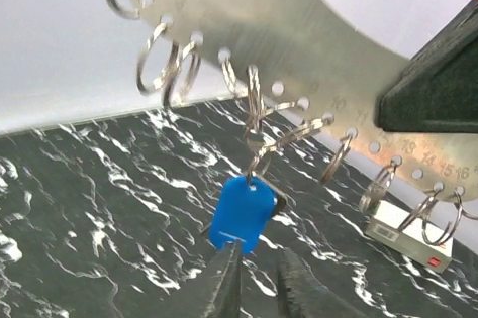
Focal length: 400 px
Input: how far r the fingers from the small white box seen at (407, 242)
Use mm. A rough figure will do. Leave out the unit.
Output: 444
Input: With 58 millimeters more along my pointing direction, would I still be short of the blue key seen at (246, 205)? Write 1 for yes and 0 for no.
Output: 0
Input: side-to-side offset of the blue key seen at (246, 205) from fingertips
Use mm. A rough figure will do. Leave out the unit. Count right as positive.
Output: -5
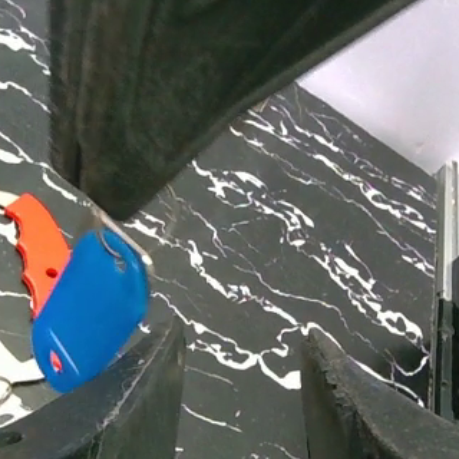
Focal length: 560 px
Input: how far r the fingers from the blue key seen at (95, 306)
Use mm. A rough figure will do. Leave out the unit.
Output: 48
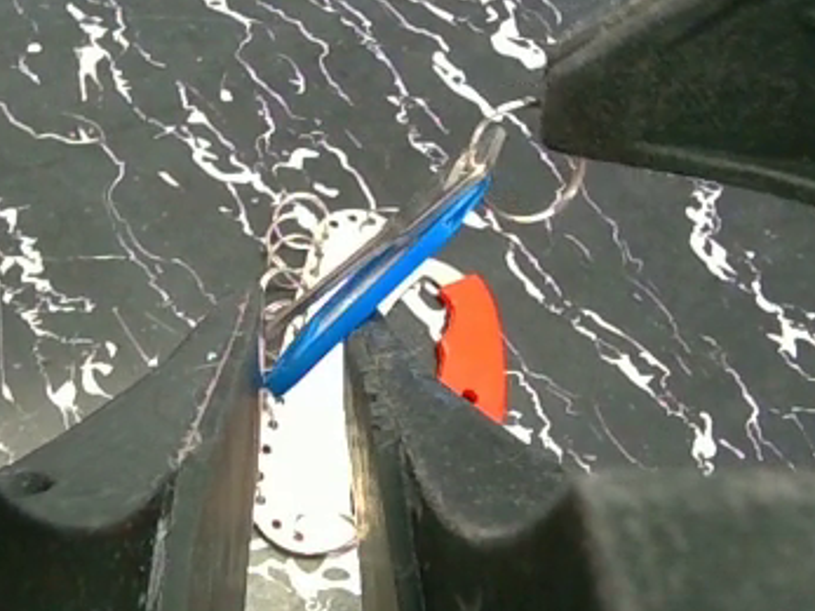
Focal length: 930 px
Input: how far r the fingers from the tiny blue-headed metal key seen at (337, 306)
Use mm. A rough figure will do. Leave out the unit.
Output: 13
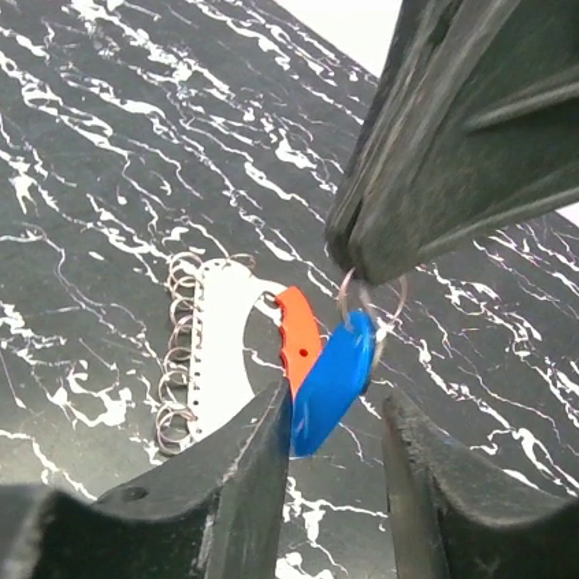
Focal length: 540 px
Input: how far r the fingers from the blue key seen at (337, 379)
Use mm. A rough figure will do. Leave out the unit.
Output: 24
